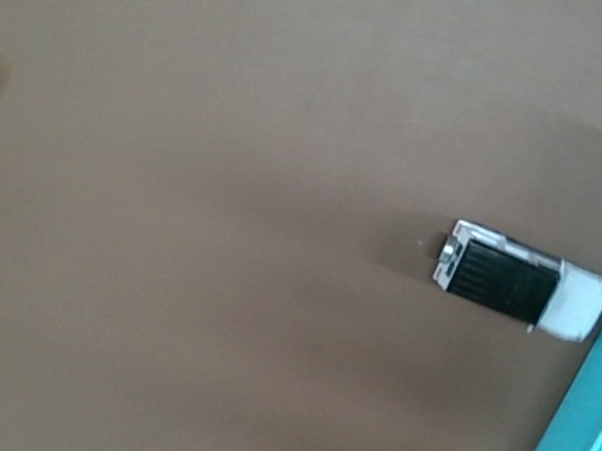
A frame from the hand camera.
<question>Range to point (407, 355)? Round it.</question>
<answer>In camera coordinates, point (407, 355) has a depth of 0.52m.</answer>
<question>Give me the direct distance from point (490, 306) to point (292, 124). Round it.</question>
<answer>A straight line from point (490, 306) to point (292, 124) would be 0.20m long.</answer>
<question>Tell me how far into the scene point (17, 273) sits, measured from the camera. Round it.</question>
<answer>The distance from the camera to point (17, 273) is 0.56m.</answer>
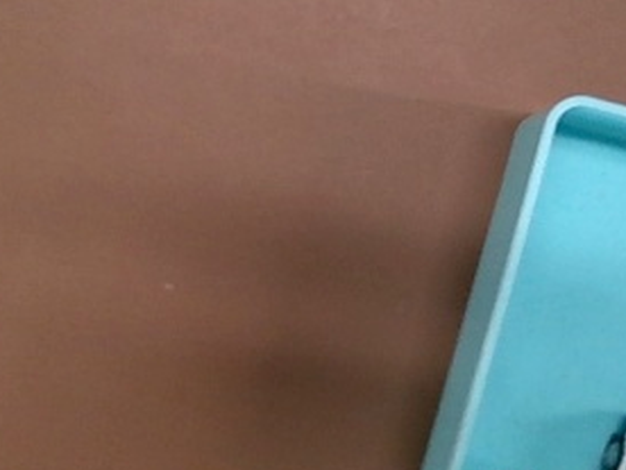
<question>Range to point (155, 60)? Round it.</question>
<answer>In camera coordinates, point (155, 60) has a depth of 0.46m.</answer>
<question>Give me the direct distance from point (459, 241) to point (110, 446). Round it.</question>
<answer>A straight line from point (459, 241) to point (110, 446) would be 0.22m long.</answer>
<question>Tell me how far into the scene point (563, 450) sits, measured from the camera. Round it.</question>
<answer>The distance from the camera to point (563, 450) is 0.48m.</answer>
